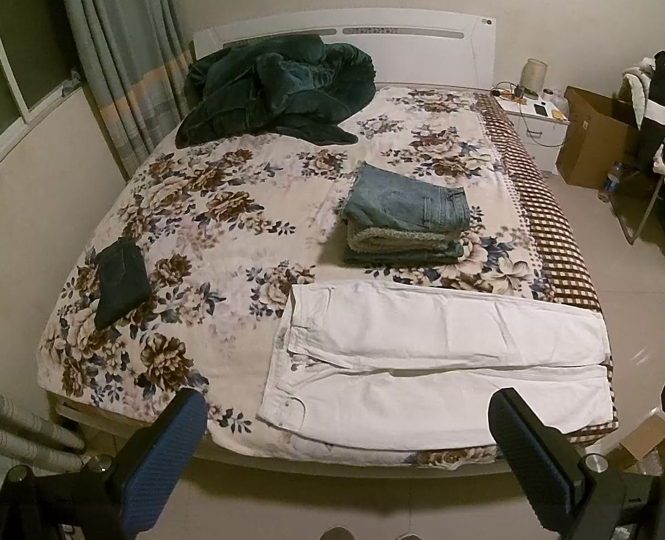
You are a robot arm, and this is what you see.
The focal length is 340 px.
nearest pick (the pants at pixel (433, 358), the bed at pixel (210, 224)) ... The pants
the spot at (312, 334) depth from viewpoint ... 80.7 cm
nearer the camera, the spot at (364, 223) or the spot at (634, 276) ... The spot at (364, 223)
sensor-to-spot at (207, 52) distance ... 180.6 cm
